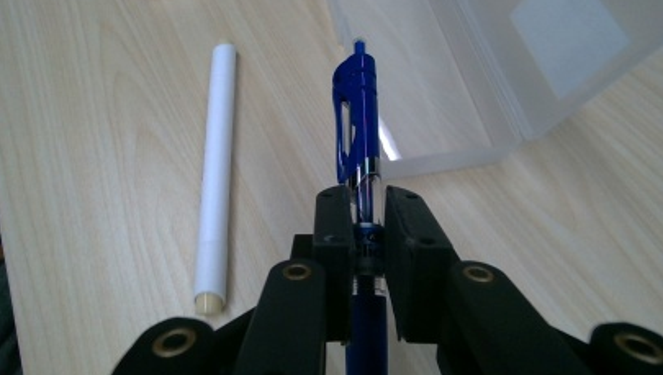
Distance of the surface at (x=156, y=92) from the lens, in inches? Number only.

7.6

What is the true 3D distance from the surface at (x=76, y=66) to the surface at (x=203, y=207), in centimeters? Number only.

12.2

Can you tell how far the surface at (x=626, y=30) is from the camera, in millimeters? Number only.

129

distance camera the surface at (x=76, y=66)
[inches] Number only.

7.8

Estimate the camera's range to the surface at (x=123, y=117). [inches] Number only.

7.3

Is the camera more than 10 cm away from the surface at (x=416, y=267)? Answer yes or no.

No

